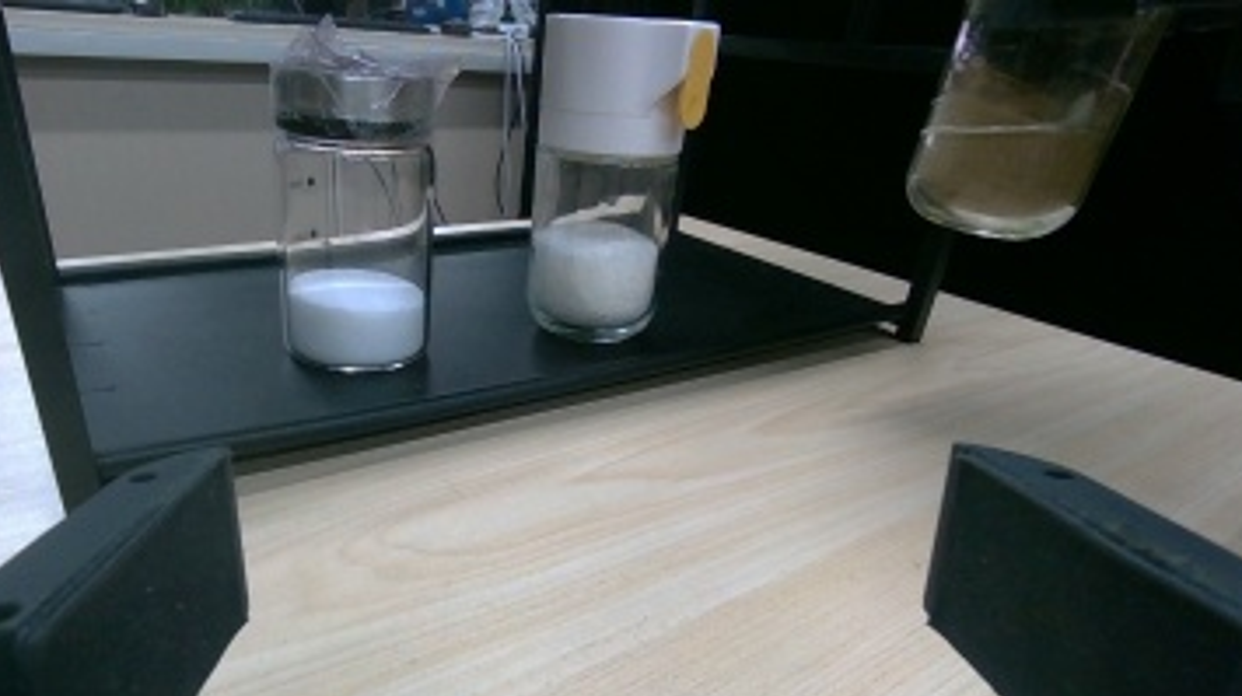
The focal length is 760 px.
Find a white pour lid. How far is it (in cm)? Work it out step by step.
Pixel: (624, 64)
Endpoints: (545, 80), (705, 92)
Size in the image = sqrt((705 - 545)**2 + (92 - 80)**2) = 160 px
True size ~ 6.1 cm
Distance from the camera = focal length * true size / size in the image = 760 * 6.1 / 160 = 29.0 cm
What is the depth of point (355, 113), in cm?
24.9
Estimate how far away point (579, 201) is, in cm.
30.8
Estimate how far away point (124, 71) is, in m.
1.346
